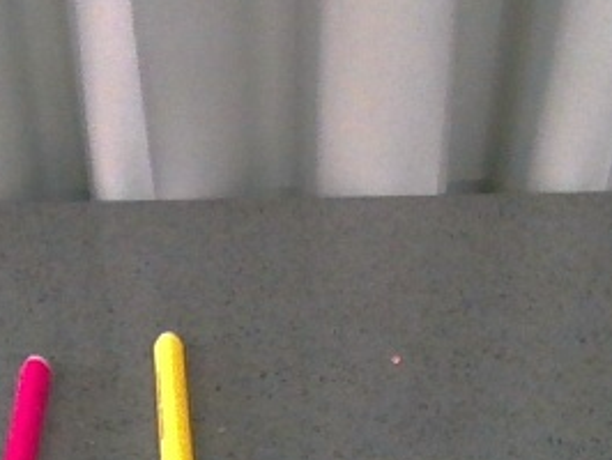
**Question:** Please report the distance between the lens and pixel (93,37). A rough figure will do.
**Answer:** 58 cm or so.

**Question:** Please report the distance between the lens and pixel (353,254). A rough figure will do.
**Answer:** 60 cm or so.

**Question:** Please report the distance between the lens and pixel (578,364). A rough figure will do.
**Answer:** 52 cm or so.

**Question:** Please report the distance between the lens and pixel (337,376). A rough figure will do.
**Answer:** 51 cm or so.

